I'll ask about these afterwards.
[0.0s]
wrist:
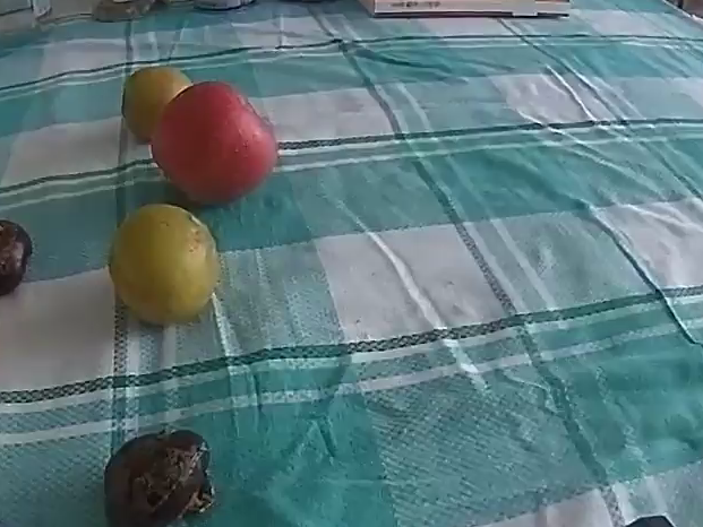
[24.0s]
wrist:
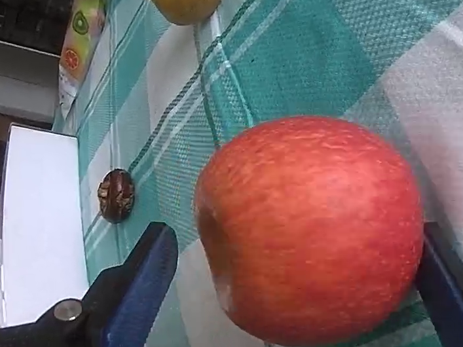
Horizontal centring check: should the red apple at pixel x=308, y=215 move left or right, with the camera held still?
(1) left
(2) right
(1)
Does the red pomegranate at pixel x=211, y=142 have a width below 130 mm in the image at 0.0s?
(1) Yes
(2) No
(1)
